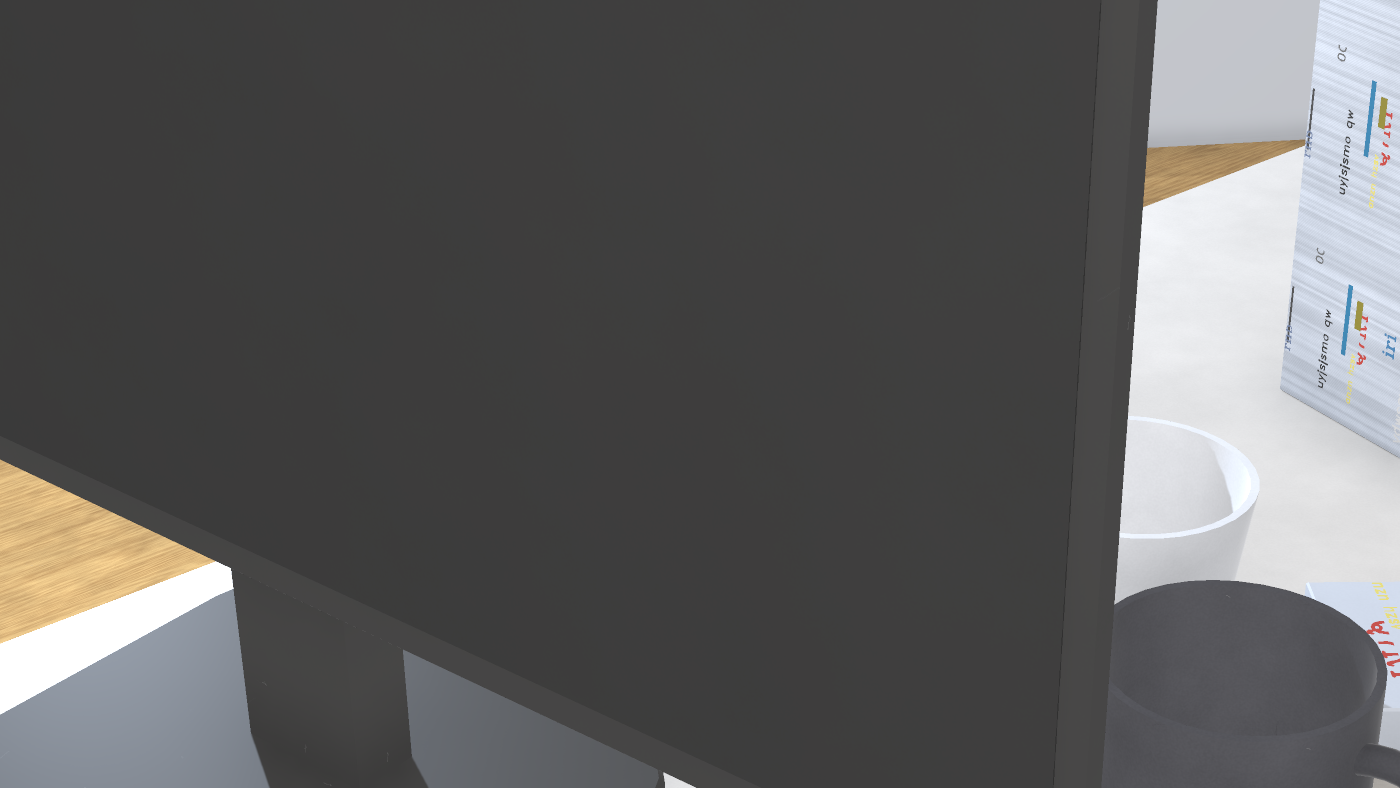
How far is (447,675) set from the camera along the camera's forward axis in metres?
0.89

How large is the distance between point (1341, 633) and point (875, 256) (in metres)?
0.27

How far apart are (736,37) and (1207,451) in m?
0.35

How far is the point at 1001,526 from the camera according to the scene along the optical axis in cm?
58.8

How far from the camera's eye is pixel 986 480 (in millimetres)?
586

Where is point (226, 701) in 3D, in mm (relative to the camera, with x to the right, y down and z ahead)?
(-171, 111, 878)

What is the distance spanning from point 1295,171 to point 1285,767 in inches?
26.93

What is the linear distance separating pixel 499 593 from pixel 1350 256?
47.9cm

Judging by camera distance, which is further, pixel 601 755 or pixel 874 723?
pixel 601 755

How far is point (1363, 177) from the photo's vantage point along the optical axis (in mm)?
1024

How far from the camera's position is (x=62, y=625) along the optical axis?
944 mm

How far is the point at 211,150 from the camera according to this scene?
0.73 meters

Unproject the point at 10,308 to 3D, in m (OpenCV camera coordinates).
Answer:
(-0.237, -0.029, 0.839)

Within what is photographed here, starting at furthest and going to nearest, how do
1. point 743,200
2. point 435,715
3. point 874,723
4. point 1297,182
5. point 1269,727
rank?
point 1297,182 > point 435,715 > point 1269,727 > point 874,723 > point 743,200

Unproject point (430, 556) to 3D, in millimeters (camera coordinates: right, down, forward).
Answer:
(-82, 49, 738)

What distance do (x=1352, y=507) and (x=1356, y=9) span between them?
0.674 feet

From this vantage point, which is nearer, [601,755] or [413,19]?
[413,19]

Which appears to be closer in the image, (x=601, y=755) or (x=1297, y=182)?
(x=601, y=755)

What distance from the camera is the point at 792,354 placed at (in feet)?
2.01

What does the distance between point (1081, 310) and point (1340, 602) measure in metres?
0.39

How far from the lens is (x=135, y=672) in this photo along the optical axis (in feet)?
2.94

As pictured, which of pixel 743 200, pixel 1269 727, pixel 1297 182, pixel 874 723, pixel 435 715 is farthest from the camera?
pixel 1297 182

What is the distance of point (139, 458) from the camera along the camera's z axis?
822 mm
